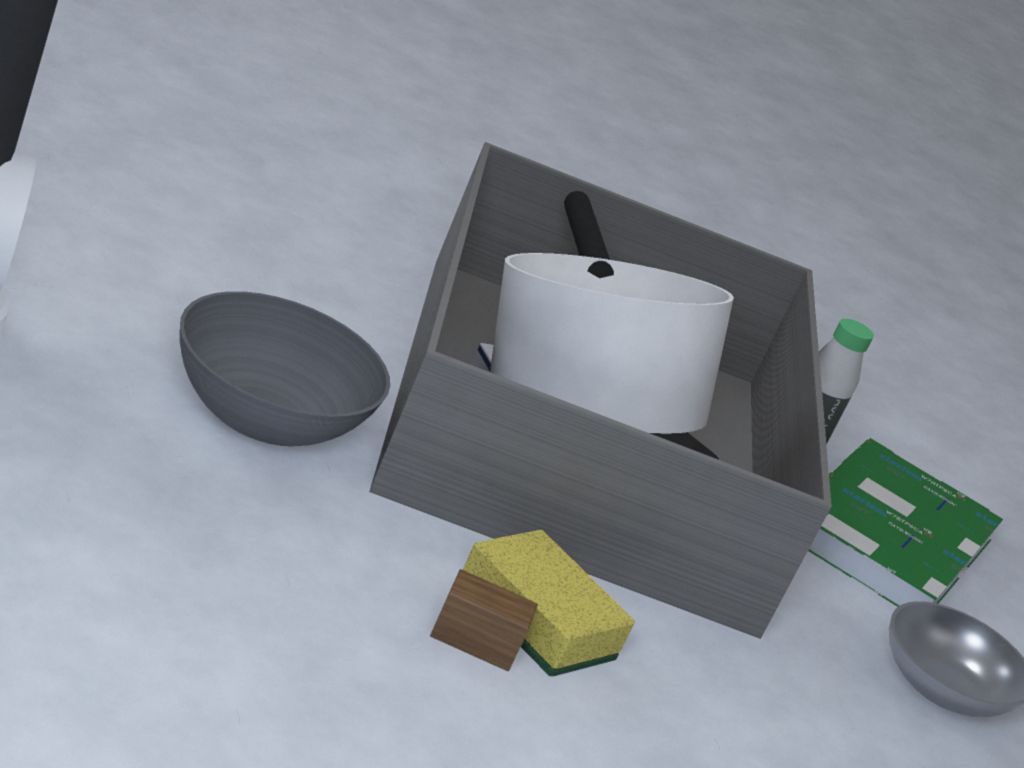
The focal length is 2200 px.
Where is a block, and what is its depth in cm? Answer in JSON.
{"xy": [484, 620], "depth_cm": 141.7}
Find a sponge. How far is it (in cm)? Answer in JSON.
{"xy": [562, 598], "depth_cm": 146.2}
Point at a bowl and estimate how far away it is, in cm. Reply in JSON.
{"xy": [956, 660], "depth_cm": 164.4}
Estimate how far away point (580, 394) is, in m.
1.55
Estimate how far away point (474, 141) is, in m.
2.17
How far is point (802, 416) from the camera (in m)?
1.69
